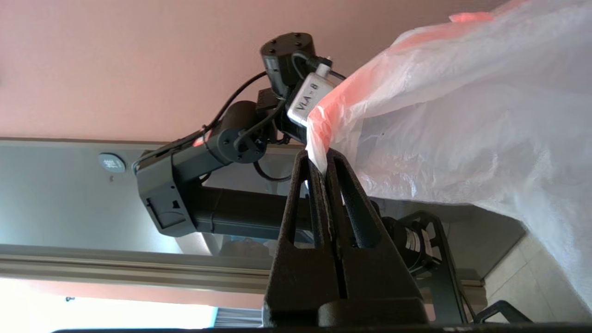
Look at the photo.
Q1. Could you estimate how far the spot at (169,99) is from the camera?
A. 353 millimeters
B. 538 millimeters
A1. B

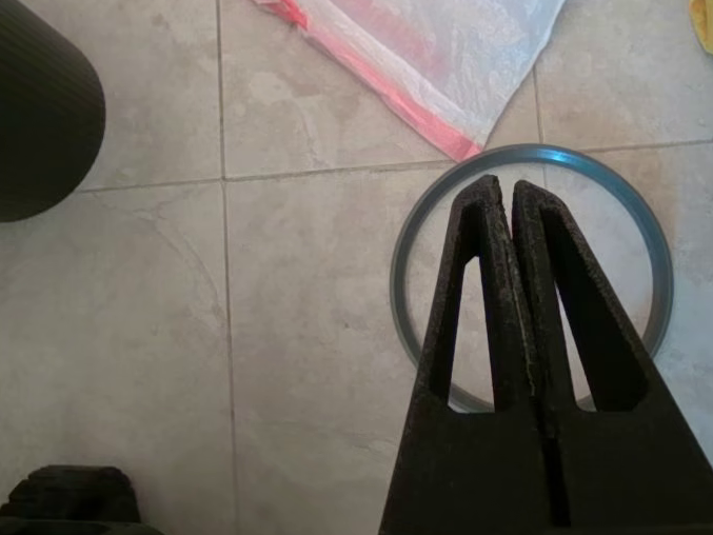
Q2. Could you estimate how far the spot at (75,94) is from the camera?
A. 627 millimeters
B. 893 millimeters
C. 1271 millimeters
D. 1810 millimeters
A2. A

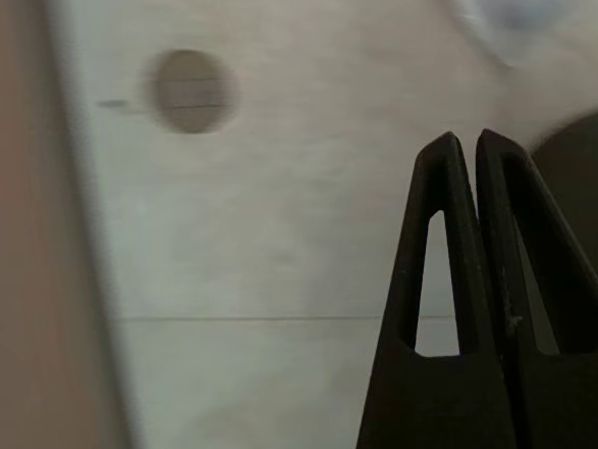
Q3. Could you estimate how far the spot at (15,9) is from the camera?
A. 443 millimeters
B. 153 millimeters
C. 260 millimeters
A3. A

